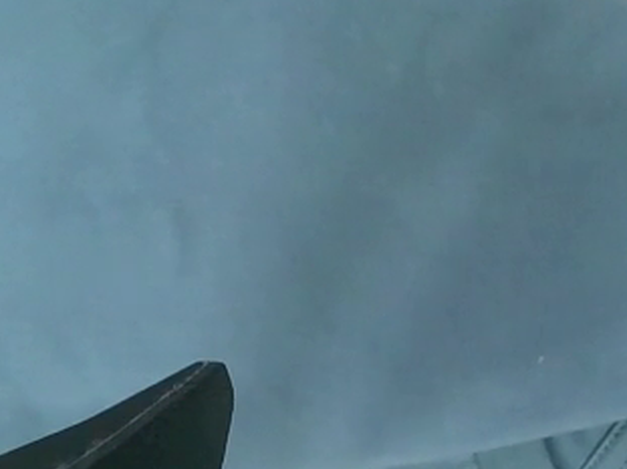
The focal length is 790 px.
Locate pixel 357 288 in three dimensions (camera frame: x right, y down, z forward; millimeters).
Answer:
(13, 16, 226)

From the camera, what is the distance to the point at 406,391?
228mm

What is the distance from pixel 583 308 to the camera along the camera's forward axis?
21.9 cm

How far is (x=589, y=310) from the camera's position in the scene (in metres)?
0.219

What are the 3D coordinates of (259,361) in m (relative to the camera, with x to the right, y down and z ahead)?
(-0.015, 0.037, 0.232)

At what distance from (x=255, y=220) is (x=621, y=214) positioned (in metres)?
0.104

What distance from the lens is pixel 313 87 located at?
0.726ft

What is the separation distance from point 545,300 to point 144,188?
4.61 inches

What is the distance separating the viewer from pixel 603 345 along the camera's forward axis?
0.721 ft

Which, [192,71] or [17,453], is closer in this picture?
[17,453]

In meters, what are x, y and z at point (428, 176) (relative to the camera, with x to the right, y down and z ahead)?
(0.032, -0.016, 0.220)

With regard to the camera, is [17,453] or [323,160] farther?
[323,160]

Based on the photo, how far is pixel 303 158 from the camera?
0.734 feet

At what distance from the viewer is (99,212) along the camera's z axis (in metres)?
0.232

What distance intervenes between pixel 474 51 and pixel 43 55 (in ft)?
0.380

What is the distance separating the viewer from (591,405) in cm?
22.2

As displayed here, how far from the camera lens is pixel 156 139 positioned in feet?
0.747

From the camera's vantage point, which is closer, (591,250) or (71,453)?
(71,453)

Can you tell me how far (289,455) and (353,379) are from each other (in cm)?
3.0

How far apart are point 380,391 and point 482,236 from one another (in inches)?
2.14

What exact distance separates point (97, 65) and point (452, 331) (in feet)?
0.398
